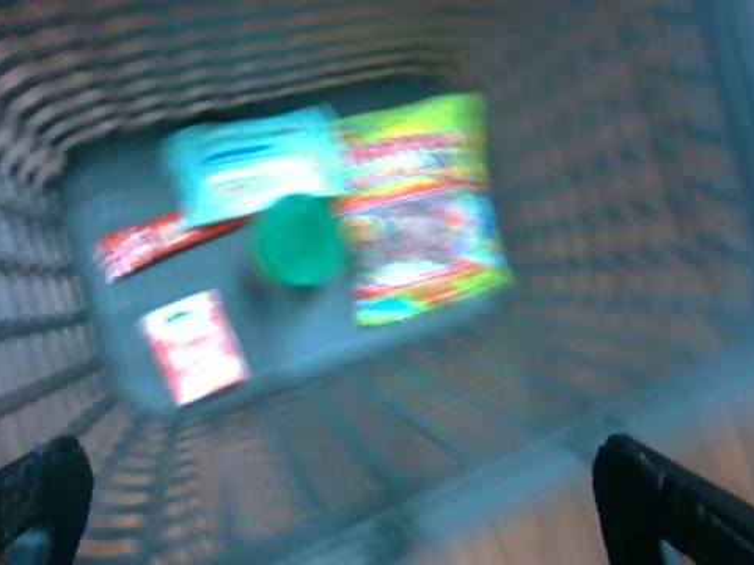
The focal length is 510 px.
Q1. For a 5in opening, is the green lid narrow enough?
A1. yes

